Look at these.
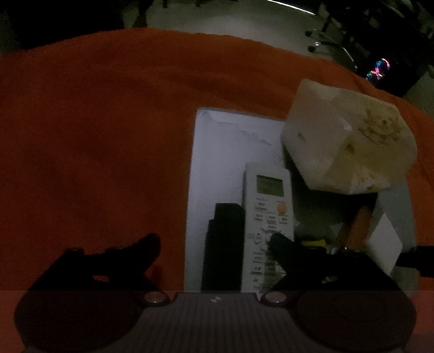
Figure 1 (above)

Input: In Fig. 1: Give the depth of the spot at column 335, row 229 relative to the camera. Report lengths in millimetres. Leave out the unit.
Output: 189
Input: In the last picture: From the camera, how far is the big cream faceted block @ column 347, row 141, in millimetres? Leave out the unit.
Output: 143
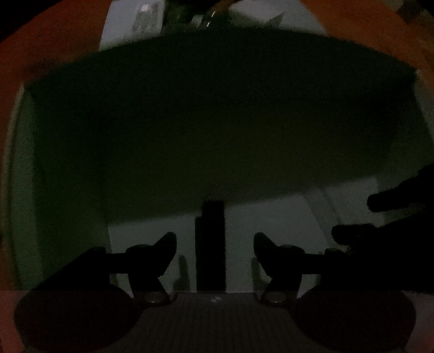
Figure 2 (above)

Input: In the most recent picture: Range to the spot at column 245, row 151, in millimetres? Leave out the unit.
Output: 224
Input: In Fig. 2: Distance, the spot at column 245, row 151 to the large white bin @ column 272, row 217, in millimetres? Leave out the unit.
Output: 78
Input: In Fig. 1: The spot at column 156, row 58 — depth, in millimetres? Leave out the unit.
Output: 310
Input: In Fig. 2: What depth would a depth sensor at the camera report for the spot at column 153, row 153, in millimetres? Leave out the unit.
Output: 216
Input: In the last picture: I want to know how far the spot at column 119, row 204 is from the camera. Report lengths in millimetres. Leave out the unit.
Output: 207
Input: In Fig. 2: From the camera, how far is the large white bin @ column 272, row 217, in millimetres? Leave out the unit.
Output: 214
